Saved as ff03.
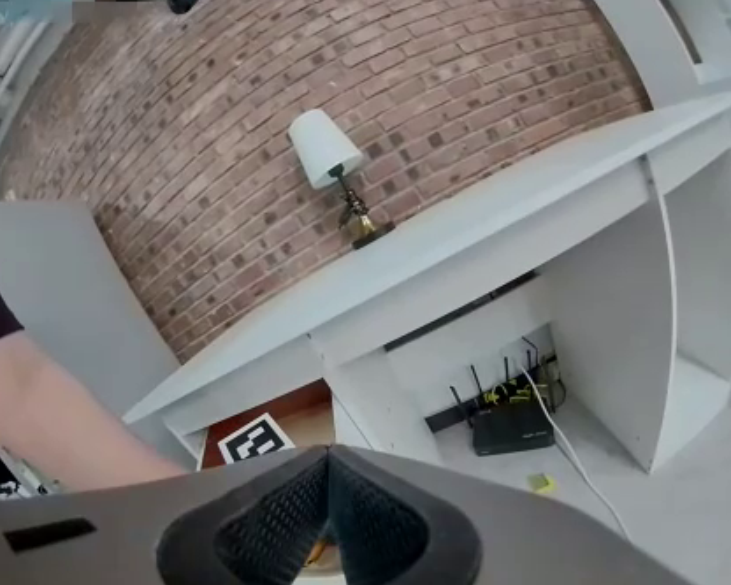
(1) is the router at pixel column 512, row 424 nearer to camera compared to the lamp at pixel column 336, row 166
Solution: no
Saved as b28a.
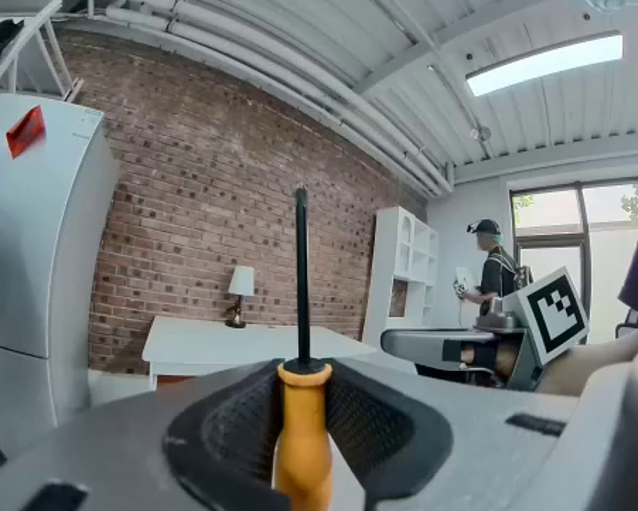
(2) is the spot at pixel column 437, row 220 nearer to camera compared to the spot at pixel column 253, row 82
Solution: no
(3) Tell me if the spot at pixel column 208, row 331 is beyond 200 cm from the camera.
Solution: no
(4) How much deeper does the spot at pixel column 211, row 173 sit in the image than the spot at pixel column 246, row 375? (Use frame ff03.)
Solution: 45.1 cm
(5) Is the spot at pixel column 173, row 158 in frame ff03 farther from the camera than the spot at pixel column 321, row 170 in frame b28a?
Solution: no
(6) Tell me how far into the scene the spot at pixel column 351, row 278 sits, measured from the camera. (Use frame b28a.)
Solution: 205.8 cm
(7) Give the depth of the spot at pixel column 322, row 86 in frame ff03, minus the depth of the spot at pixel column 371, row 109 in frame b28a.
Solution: -90.0 cm
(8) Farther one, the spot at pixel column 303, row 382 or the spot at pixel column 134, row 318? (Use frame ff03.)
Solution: the spot at pixel column 134, row 318
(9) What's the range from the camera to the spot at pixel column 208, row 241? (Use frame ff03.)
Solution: 82.7 cm
